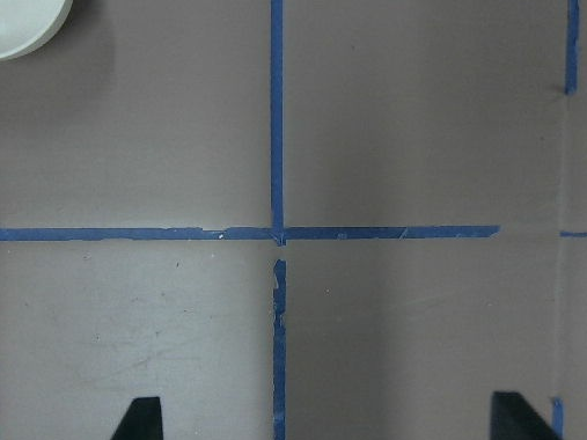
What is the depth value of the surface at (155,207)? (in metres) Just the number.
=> 0.440
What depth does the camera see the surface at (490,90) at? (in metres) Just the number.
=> 0.446
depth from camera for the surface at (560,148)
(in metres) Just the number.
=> 0.452
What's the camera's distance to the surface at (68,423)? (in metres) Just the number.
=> 0.449
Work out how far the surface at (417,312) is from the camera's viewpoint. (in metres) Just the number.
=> 0.456
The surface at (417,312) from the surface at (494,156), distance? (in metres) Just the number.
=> 0.145
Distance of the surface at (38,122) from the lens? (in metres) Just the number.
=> 0.429
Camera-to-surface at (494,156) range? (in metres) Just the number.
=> 0.450
